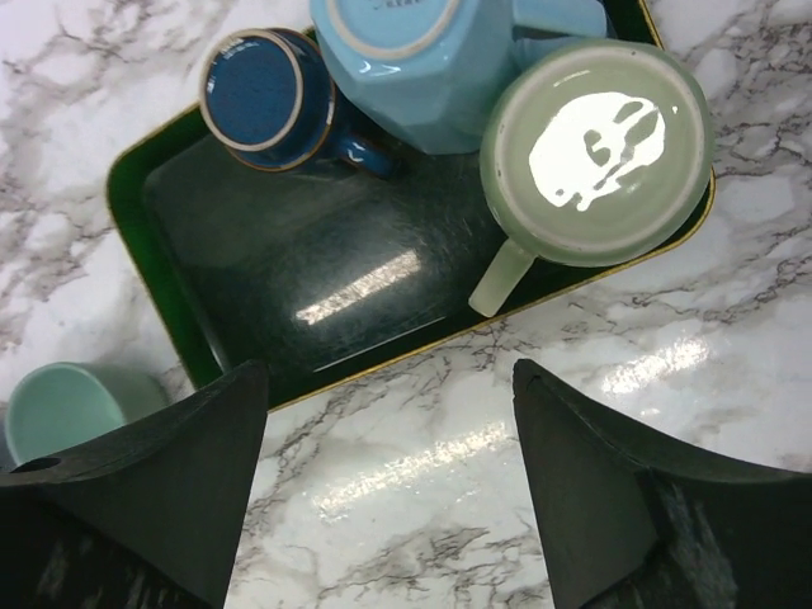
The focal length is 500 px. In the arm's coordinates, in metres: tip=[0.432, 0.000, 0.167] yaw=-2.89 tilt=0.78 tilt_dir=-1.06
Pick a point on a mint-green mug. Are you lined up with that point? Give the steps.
Mint-green mug: at (66, 405)
Where the gripper would land if it went straight down: (461, 311)
Offset right in the image ≈ -0.266 m
Offset up in the image ≈ -0.066 m
Image right, in the arm's axes = (cos(yaw), sin(yaw)) = (cos(-2.89), sin(-2.89)) = (-0.969, -0.249)
Image up, in the arm's axes = (-sin(yaw), cos(yaw)) = (0.249, -0.969)
Move = offset right * image right + offset up * image up = -0.266 * (-0.969, -0.249) + (-0.066) * (0.249, -0.969) = (0.241, 0.130) m
Target = tip + move = (0.432, 0.000) + (0.241, 0.130) = (0.673, 0.130) m
Length of the move = sqrt(0.241^2 + 0.130^2) = 0.274 m
Lined up (within 0.02 m)? 0.274 >= 0.02, so no
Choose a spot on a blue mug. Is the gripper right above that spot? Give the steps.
Blue mug: at (272, 102)
Where the gripper would land if it went straight down: (461, 311)
Offset right in the image ≈ -0.067 m
Offset up in the image ≈ 0.099 m
Image right, in the arm's axes = (cos(yaw), sin(yaw)) = (cos(-2.89), sin(-2.89)) = (-0.969, -0.249)
Image up, in the arm's axes = (-sin(yaw), cos(yaw)) = (0.249, -0.969)
Move = offset right * image right + offset up * image up = -0.067 * (-0.969, -0.249) + 0.099 * (0.249, -0.969) = (0.090, -0.079) m
Target = tip + move = (0.432, 0.000) + (0.090, -0.079) = (0.522, -0.079) m
Length of the move = sqrt(0.090^2 + (-0.079)^2) = 0.120 m
Lined up (within 0.02 m)? 0.120 >= 0.02, so no
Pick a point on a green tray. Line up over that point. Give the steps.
Green tray: at (327, 275)
Where the gripper would land if it went straight down: (461, 311)
Offset right in the image ≈ -0.082 m
Offset up in the image ≈ 0.020 m
Image right, in the arm's axes = (cos(yaw), sin(yaw)) = (cos(-2.89), sin(-2.89)) = (-0.969, -0.249)
Image up, in the arm's axes = (-sin(yaw), cos(yaw)) = (0.249, -0.969)
Move = offset right * image right + offset up * image up = -0.082 * (-0.969, -0.249) + 0.020 * (0.249, -0.969) = (0.084, 0.001) m
Target = tip + move = (0.432, 0.000) + (0.084, 0.001) = (0.516, 0.001) m
Length of the move = sqrt(0.084^2 + 0.001^2) = 0.084 m
Already lined up (within 0.02 m)? 0.084 >= 0.02, so no
